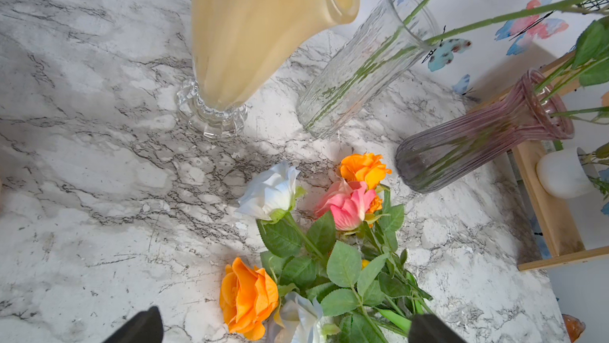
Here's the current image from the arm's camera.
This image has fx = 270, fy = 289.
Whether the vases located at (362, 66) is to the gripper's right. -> yes
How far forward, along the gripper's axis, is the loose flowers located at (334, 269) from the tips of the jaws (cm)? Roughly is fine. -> 15
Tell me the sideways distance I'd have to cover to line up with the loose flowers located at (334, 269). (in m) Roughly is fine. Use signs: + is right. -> 0.05
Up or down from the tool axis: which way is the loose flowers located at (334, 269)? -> down
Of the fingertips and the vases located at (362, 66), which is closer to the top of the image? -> the vases located at (362, 66)
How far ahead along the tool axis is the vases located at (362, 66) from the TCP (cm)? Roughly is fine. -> 27
